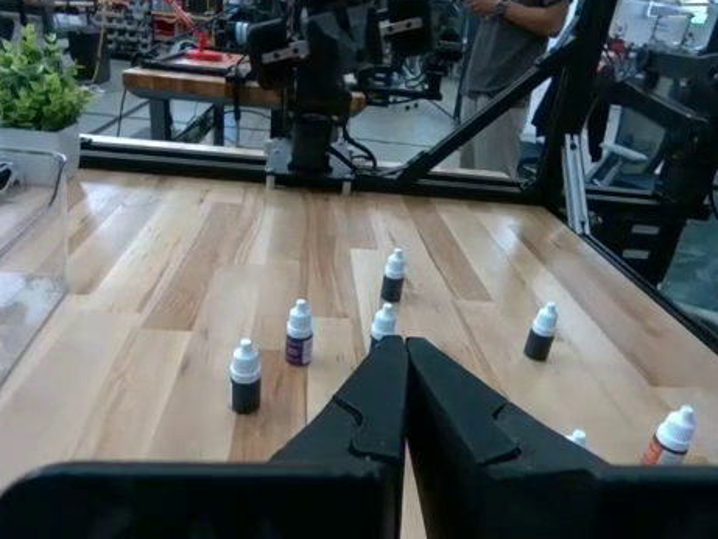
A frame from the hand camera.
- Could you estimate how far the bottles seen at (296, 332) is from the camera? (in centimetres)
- ~35.4 cm
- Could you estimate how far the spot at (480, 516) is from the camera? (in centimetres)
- ~6.1 cm
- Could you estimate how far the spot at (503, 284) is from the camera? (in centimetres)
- ~51.6 cm
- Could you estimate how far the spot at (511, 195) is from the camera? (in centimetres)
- ~75.7 cm
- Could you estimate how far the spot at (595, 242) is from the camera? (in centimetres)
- ~64.6 cm
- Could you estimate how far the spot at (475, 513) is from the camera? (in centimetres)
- ~6.2 cm
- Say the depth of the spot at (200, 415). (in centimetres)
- ~31.1 cm
